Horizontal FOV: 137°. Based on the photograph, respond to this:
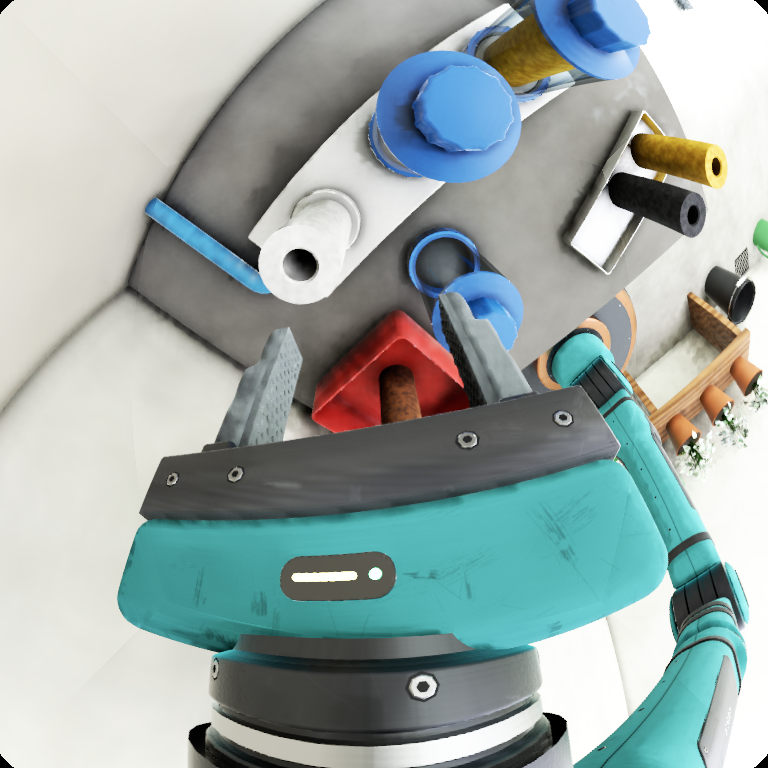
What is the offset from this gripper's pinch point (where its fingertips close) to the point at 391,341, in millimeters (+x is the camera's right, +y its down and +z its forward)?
(16, -19, 192)

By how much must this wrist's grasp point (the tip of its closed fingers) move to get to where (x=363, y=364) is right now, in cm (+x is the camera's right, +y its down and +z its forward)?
(-1.5, 0.5, 21.4)

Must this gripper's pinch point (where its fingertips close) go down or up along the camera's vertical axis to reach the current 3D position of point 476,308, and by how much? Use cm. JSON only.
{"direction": "up", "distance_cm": 2.6}

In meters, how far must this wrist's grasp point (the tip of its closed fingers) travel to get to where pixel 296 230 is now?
0.072

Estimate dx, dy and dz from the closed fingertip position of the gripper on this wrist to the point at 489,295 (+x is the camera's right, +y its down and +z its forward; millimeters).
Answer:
(86, -39, 73)

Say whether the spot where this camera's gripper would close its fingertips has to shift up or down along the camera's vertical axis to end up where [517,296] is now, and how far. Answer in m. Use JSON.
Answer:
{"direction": "up", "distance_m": 0.041}

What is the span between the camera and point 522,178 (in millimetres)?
288

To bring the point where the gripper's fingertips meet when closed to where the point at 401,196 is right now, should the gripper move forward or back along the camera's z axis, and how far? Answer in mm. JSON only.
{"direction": "forward", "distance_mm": 121}

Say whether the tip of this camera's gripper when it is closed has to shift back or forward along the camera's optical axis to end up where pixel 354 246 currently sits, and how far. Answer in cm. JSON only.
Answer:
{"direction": "forward", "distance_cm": 15.2}

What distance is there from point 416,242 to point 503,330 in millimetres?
172

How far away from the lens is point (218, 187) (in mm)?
278

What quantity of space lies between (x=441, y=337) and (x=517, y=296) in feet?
0.226

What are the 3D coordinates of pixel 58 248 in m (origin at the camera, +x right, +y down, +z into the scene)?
(-0.262, -0.109, 0.146)

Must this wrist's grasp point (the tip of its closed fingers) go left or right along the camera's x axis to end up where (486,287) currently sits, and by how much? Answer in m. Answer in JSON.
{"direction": "right", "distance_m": 0.084}

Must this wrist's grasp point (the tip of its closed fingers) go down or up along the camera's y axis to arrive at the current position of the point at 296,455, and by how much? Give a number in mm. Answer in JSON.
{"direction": "down", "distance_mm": 42}

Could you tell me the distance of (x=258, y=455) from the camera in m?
0.068

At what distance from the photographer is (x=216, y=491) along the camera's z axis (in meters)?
0.062

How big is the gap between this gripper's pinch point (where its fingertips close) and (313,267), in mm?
81

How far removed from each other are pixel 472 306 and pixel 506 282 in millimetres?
36

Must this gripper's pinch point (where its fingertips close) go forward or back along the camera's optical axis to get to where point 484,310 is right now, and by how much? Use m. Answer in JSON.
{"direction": "forward", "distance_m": 0.060}
